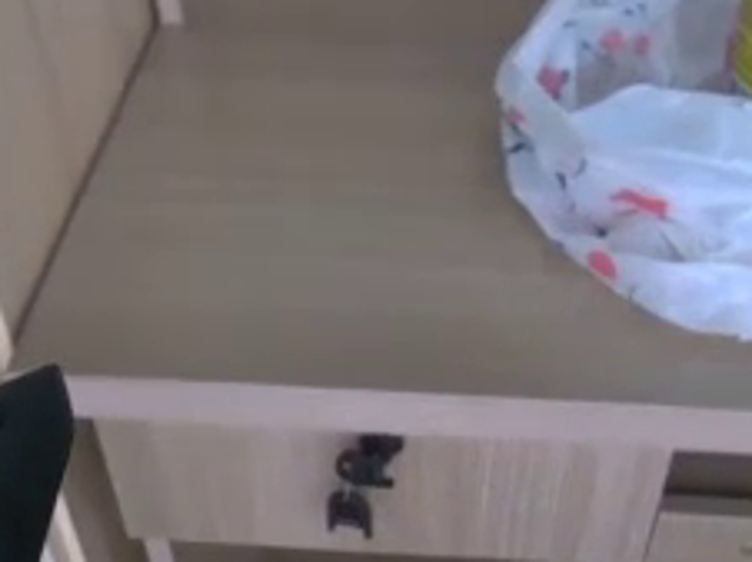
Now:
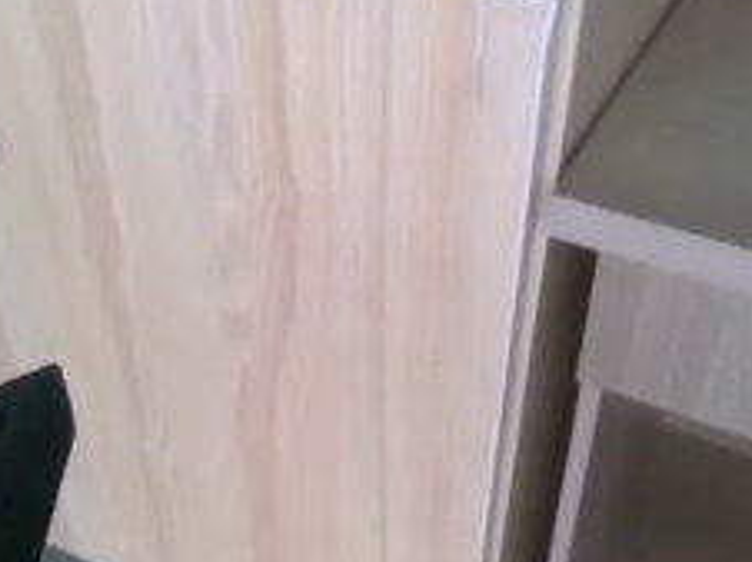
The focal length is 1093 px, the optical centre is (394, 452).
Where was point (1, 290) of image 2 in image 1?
out of view
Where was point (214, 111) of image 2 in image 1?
out of view
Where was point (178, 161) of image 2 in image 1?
out of view
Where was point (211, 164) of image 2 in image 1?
out of view
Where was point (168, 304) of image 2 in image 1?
out of view
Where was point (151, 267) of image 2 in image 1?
out of view
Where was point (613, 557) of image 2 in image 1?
out of view
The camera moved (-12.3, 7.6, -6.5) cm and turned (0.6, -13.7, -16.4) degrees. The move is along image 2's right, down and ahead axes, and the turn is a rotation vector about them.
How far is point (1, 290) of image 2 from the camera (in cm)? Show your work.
In image 1: out of view, so can't triangulate
Estimated depth ≈ 85.8 cm
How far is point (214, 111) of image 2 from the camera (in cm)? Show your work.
In image 1: out of view, so can't triangulate
Estimated depth ≈ 64.2 cm
